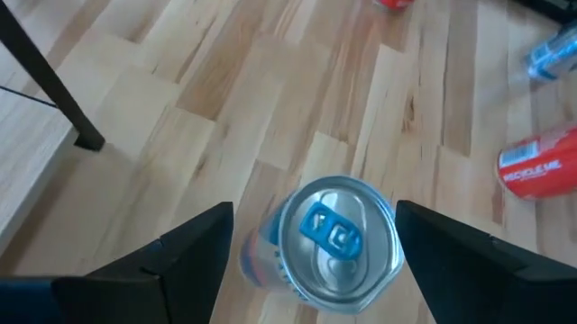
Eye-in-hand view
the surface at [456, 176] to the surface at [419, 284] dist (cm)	25.8
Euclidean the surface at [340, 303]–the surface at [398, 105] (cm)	26.2
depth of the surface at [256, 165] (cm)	25.6
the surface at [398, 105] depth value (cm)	32.0
